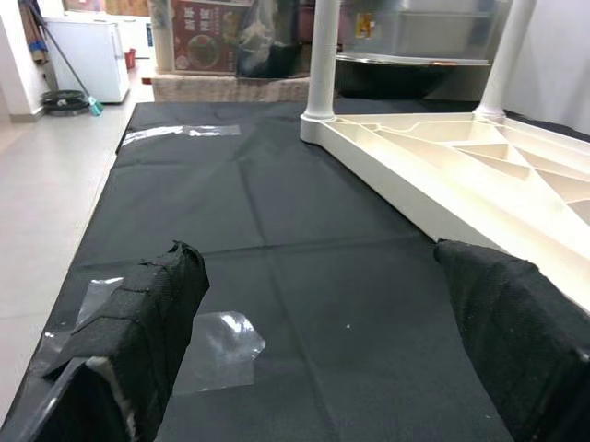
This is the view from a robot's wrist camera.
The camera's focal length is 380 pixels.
Pixel (132, 379) and pixel (263, 85): which is further from the camera? Reply in plain English. Answer: I'd go with pixel (263, 85).
What's the z-distance of pixel (474, 284) from the camera? Reply in plain English. Answer: Roughly 0.087 m.
Okay, pixel (139, 110) versus pixel (386, 329): which one's closer to the camera? Reply in plain English. Answer: Pixel (386, 329) is the nearer one.
Estimate how far from the lens pixel (418, 347) is. Reply in plain English. Answer: Maybe 0.230 m.
In the actual world, pixel (148, 173) is how far from pixel (418, 347)? Reply in plain English. Answer: Roughly 0.353 m in a straight line.
Camera distance of pixel (148, 173)? Reply in plain English. Answer: Close to 0.440 m.
Straight-line distance, pixel (132, 379) to pixel (474, 284)? Reply in plain English. Answer: Somewhere around 0.074 m.
